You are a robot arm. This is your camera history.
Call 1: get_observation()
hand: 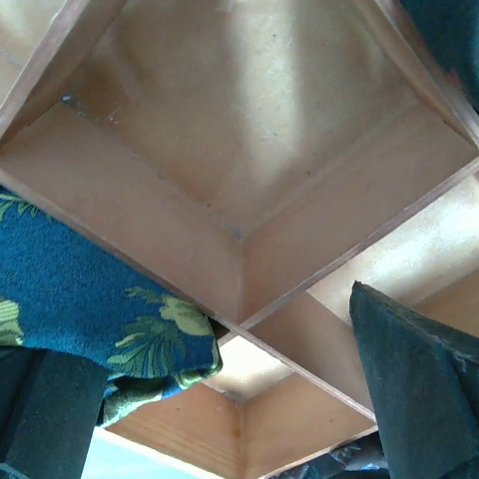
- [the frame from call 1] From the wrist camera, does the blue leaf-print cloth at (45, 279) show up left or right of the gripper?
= left
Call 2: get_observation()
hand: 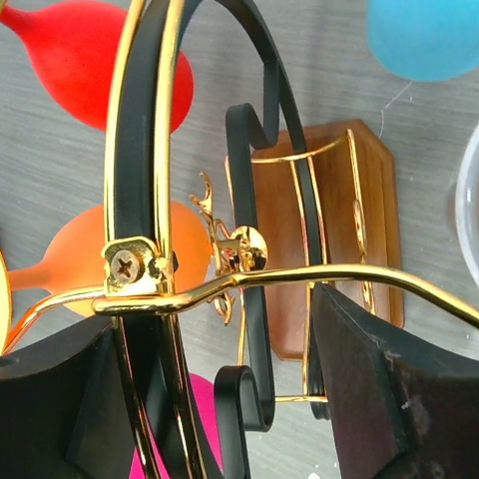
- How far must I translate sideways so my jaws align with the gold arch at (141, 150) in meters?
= left 0.025
